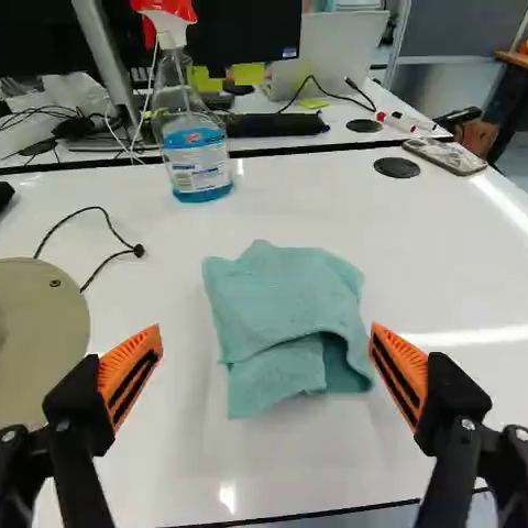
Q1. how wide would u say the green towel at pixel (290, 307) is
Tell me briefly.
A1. About 12.9 centimeters, judging by the image.

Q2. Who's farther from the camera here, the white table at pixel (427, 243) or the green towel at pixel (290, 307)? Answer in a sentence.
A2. The farther one is the white table.

